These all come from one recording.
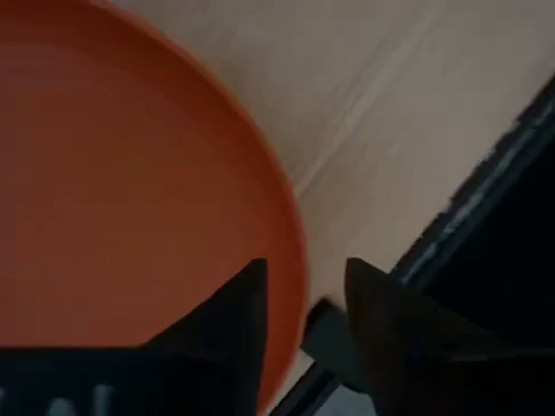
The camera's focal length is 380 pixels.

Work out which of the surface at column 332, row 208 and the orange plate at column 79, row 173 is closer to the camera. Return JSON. {"estimate": "orange plate at column 79, row 173"}
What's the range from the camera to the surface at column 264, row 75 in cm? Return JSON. {"estimate_cm": 15}
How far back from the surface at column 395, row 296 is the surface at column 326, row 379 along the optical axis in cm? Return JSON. {"estimate_cm": 12}
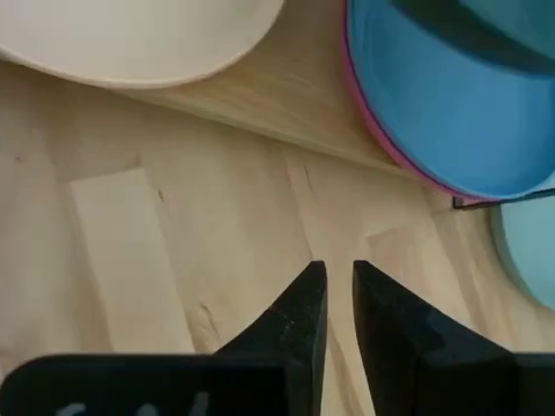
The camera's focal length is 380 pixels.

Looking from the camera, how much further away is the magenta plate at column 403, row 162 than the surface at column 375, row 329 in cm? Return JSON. {"estimate_cm": 13}
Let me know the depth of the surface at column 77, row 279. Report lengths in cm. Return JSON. {"estimate_cm": 21}
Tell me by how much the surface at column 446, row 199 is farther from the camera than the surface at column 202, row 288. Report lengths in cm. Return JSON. {"estimate_cm": 7}
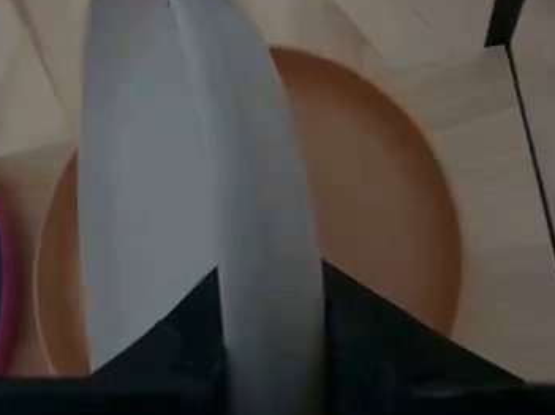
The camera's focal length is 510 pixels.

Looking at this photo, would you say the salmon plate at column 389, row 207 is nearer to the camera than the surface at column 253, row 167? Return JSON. {"estimate": false}
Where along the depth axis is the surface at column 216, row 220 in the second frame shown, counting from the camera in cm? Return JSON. {"estimate_cm": 24}
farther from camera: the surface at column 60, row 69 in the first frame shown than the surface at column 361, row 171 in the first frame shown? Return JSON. {"estimate": false}
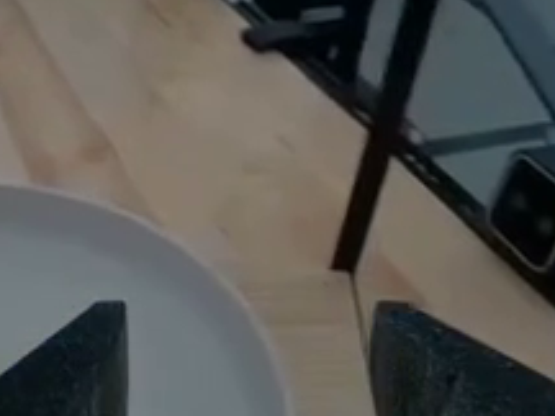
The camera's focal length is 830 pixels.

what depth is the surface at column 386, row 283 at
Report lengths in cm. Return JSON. {"estimate_cm": 40}
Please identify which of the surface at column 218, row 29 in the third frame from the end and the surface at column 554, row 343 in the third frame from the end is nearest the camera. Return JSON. {"estimate": "surface at column 218, row 29 in the third frame from the end"}
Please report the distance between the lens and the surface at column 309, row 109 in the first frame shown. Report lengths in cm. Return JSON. {"estimate_cm": 16}
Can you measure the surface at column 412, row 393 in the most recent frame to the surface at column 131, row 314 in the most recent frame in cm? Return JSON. {"estimate_cm": 20}
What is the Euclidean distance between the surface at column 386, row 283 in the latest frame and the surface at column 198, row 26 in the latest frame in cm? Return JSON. {"estimate_cm": 29}
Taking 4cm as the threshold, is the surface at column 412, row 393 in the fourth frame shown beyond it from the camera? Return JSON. {"estimate": true}
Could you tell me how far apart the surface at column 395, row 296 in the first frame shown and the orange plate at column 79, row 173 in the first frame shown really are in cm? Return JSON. {"estimate_cm": 12}
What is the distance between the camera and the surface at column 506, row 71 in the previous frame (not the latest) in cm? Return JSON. {"estimate_cm": 23}
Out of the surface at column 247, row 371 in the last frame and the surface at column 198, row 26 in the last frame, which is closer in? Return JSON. {"estimate": "surface at column 247, row 371 in the last frame"}
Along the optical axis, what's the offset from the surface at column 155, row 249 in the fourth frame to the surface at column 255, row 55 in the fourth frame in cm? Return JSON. {"estimate_cm": 28}
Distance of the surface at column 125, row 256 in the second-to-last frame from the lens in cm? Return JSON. {"estimate_cm": 21}
